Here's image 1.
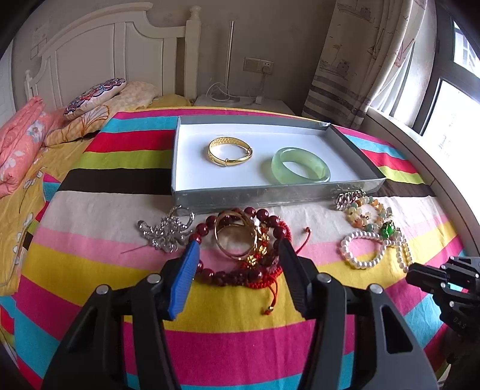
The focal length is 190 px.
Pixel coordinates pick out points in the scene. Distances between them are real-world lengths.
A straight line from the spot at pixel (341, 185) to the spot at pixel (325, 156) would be 0.109 metres long.
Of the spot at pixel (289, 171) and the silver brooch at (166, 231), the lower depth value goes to the silver brooch at (166, 231).
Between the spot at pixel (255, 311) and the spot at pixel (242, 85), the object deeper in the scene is the spot at pixel (242, 85).
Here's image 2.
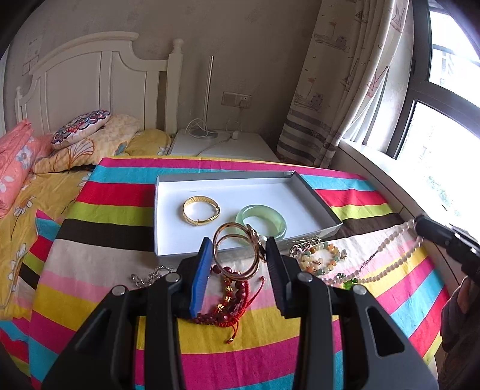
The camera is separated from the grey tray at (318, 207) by 0.333 metres.
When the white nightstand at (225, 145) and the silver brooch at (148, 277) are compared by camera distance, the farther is the white nightstand.
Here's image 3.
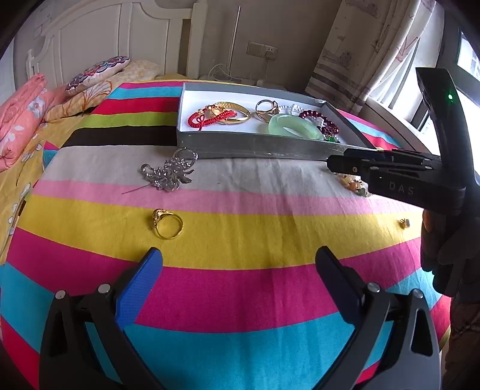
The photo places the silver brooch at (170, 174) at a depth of 0.153 metres.
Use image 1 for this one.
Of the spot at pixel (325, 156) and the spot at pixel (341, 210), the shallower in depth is the spot at pixel (341, 210).
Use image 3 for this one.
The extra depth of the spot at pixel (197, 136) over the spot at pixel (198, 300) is 0.056 metres.
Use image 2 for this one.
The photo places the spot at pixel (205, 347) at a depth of 0.139 metres.
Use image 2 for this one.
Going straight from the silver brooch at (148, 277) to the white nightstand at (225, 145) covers 0.806 metres.
